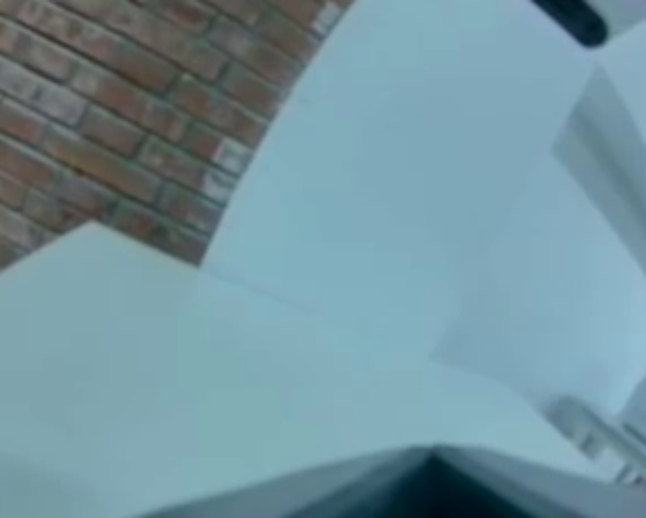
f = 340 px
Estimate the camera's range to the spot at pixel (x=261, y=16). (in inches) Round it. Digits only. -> 22
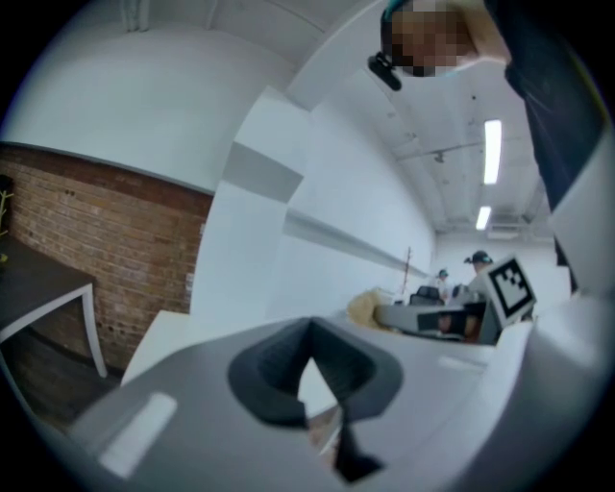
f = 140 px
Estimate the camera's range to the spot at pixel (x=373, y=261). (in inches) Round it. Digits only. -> 70
